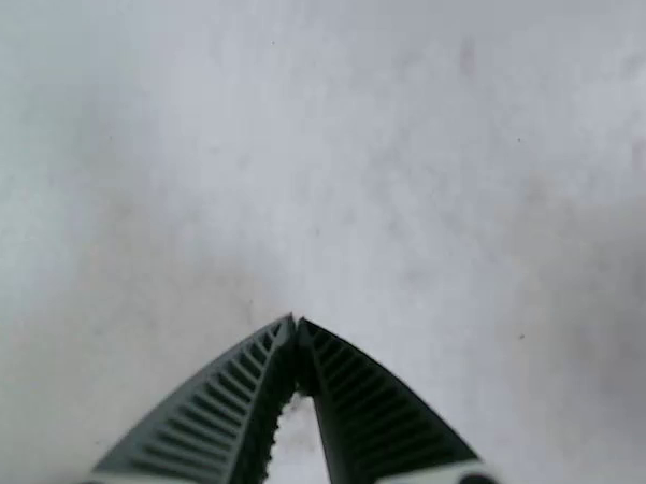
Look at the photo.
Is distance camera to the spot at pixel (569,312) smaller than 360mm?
yes
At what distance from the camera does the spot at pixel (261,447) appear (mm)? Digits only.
95
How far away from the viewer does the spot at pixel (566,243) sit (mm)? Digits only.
154
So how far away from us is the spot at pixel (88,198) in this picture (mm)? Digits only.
182
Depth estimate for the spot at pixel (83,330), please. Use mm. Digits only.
174
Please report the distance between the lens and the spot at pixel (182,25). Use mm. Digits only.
188
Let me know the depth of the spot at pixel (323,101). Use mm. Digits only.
174
